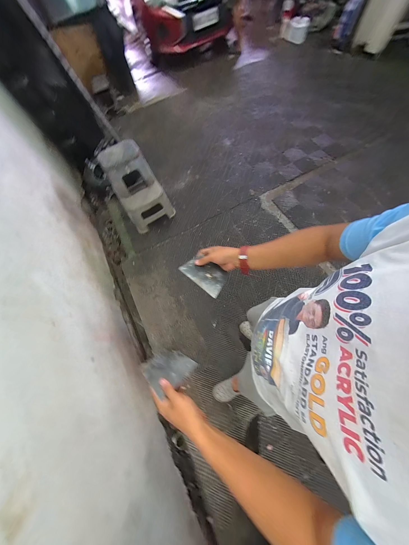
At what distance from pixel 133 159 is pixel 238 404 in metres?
2.058

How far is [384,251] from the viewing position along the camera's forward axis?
0.240m

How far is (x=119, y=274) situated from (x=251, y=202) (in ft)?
5.201

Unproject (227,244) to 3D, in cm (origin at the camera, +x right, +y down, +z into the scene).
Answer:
(23.0, -29.0, 181.1)

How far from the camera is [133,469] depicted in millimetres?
827

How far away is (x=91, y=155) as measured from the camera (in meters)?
2.053

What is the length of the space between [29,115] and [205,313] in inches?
90.82

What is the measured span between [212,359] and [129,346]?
2.187ft

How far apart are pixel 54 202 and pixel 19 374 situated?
1260 millimetres

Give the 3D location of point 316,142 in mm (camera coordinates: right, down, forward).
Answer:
(1290, -1504, 2055)

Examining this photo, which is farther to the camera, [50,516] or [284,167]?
[284,167]

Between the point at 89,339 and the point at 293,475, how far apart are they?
1452 millimetres

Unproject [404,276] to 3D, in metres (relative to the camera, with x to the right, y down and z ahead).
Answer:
(0.235, 0.005, 0.209)

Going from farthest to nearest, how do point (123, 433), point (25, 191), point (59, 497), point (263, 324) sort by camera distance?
point (25, 191) > point (123, 433) > point (59, 497) > point (263, 324)

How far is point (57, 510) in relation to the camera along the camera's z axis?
0.514 m

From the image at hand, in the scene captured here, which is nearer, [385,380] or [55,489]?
[385,380]

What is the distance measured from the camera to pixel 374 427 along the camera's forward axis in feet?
0.587

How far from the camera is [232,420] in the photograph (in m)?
1.236

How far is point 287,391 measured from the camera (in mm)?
316

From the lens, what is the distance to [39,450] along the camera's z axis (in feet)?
1.853

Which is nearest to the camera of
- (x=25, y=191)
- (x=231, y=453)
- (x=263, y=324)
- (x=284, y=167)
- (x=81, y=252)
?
(x=231, y=453)

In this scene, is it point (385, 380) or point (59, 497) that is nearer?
point (385, 380)

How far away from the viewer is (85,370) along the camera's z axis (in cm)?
86.6
